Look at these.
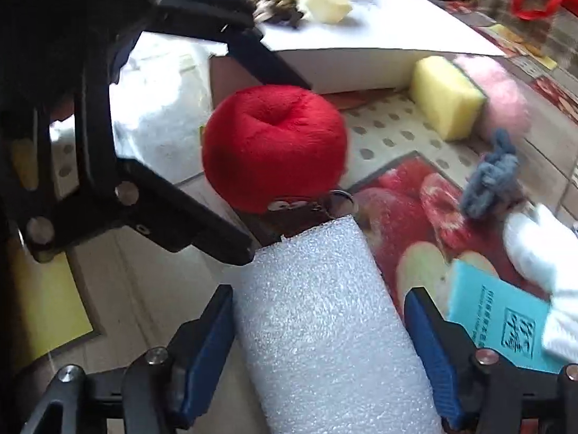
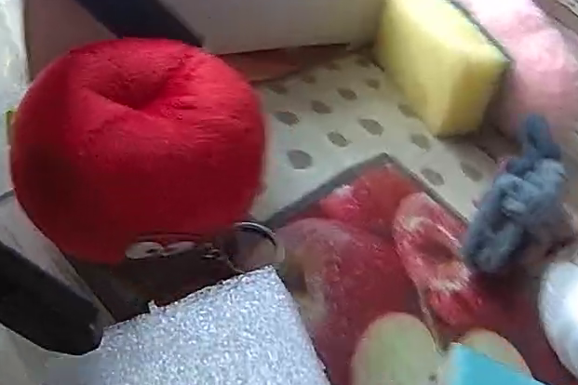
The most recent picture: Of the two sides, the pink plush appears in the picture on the right.
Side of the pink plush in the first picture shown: right.
